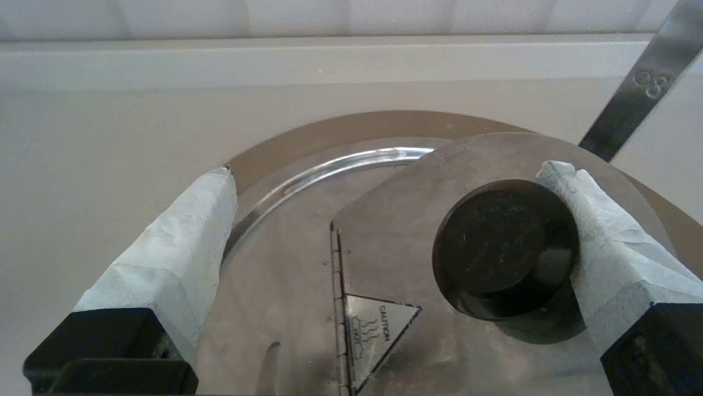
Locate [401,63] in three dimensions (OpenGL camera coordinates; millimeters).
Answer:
(35, 94, -270)

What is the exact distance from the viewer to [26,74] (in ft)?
0.903

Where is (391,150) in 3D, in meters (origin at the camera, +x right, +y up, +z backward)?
(0.022, 0.026, -0.215)

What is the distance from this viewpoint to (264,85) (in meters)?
0.259

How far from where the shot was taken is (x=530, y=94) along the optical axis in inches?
10.15

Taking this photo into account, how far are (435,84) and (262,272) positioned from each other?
17.4cm

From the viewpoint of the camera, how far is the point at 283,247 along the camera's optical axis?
0.182 m

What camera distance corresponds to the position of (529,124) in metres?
0.236

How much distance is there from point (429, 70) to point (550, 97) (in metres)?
0.083

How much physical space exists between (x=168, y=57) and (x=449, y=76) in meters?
0.200

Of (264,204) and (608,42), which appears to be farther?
(608,42)

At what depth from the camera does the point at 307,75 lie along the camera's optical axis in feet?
0.866

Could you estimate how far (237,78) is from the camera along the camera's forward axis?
0.858ft

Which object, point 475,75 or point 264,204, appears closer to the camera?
point 264,204

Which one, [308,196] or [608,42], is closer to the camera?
[308,196]

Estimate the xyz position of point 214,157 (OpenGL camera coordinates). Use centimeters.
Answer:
(-7.7, 2.3, -21.5)

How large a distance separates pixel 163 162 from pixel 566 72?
0.274 m

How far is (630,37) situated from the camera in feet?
0.930

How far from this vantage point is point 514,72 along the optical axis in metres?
0.273

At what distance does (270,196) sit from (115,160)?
99 millimetres

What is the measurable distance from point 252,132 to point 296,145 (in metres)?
0.032
